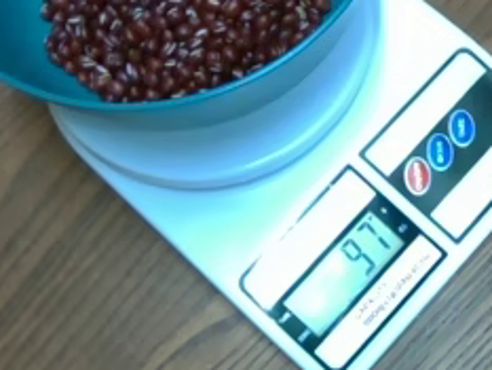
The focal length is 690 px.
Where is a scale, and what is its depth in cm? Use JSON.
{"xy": [330, 201], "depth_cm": 28.2}
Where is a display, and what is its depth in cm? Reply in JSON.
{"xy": [353, 261], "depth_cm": 27.9}
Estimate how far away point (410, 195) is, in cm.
28.5
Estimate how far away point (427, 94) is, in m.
0.292
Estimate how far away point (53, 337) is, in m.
0.292
